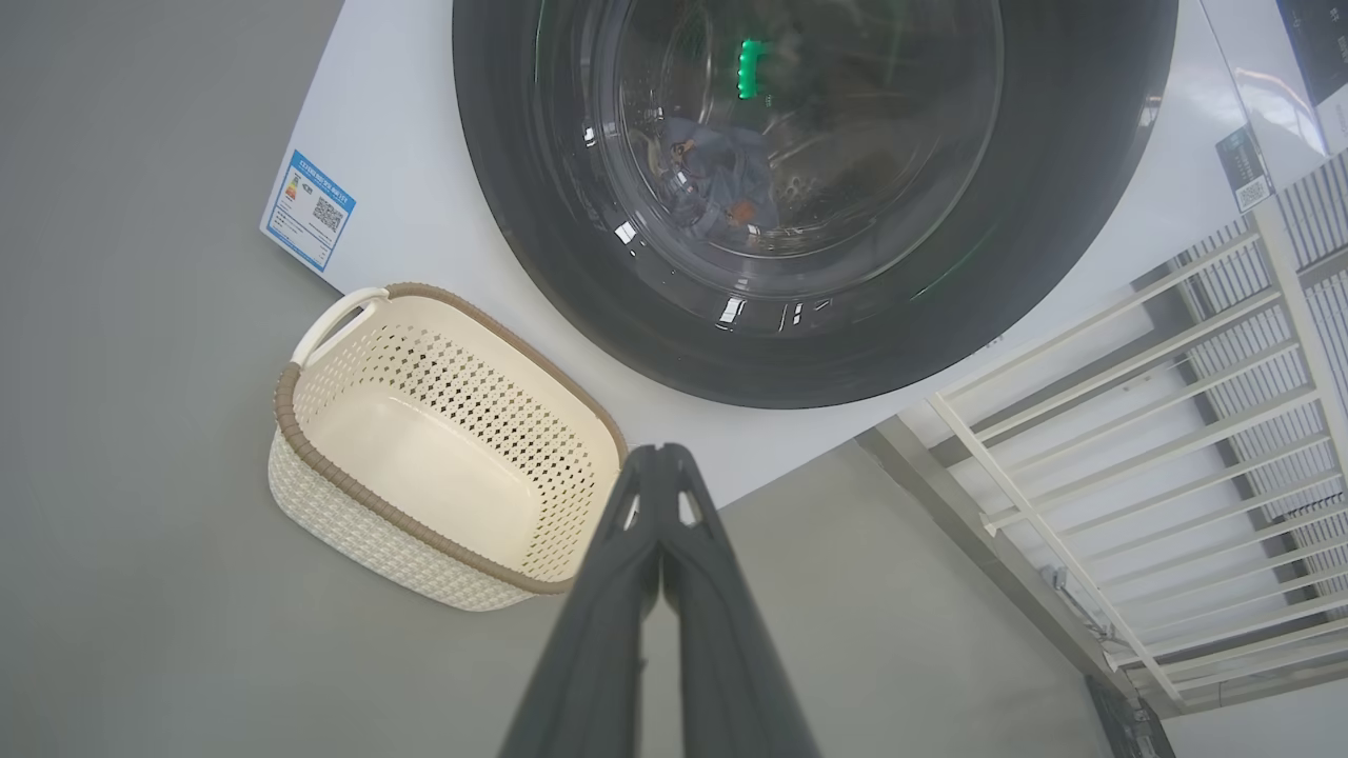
Give the position of the blue label sticker in the camera frame (x right, y down, z forward), in inches.
(-13.7, -6.0, 19.2)
